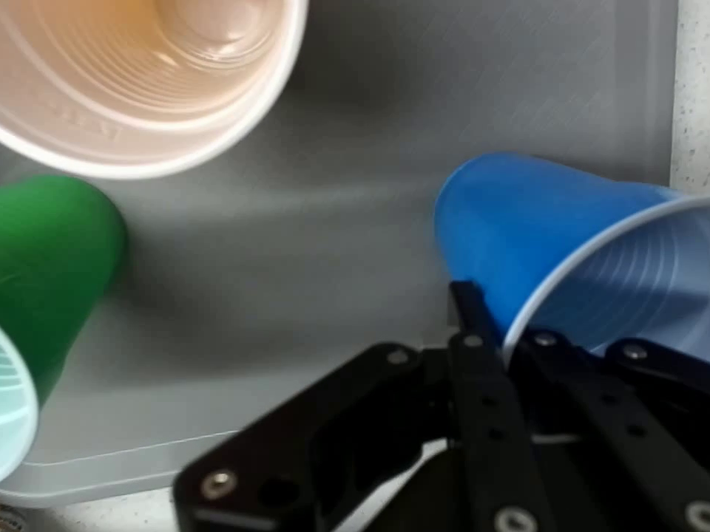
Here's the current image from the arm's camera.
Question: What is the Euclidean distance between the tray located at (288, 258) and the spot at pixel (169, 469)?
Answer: 0.162 m

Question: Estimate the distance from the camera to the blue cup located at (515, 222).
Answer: 0.158 m

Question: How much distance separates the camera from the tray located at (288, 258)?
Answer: 0.279 m

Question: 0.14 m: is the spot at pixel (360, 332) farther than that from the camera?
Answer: yep

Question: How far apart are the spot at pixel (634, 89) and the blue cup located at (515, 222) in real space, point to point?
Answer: 0.128 m

